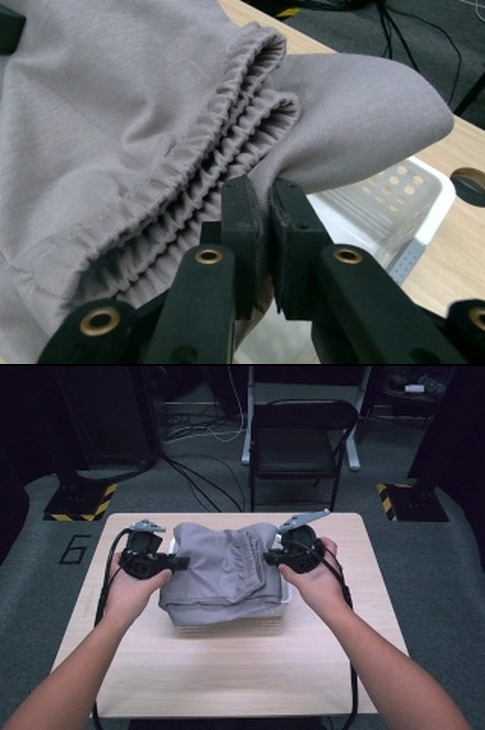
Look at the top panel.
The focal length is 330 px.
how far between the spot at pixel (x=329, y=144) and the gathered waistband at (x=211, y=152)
0.044 m

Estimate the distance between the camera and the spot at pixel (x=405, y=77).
0.116 m

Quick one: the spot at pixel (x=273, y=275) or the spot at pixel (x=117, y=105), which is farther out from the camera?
the spot at pixel (x=117, y=105)

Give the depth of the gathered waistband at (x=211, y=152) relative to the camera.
0.127 m

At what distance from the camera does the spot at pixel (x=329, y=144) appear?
0.109 m

